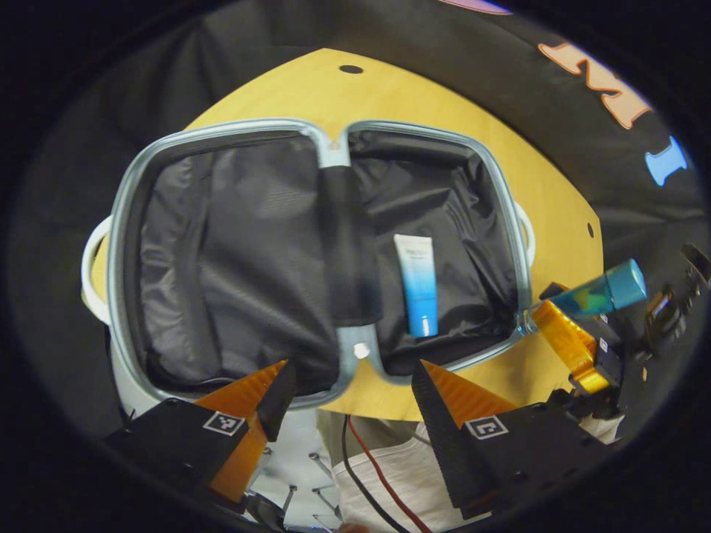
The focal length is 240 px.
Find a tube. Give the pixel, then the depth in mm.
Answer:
(419, 285), 257 mm

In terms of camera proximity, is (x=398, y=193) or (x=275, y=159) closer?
(x=275, y=159)

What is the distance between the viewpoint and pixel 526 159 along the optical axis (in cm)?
40.8

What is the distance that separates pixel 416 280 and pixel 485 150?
237mm

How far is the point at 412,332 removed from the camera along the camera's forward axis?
0.813 feet

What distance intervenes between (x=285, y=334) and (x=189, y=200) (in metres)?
0.185

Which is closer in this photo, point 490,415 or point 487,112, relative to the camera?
point 490,415

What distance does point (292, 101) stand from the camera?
289mm

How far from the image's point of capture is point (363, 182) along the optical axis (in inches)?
10.64

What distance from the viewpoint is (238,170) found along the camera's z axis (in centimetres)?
20.9

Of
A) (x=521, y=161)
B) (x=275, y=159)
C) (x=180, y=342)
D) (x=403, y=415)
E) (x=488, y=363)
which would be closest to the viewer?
(x=180, y=342)

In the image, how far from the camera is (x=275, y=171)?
0.215m

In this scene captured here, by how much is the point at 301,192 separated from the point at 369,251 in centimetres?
9.4

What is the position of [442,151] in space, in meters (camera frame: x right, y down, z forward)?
(0.114, -0.174, 0.265)

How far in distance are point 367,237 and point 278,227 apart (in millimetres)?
83

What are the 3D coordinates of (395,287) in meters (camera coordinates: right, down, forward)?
(0.046, 0.027, 0.266)

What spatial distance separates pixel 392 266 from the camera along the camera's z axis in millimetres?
269

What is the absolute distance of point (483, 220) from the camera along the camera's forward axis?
0.965 ft
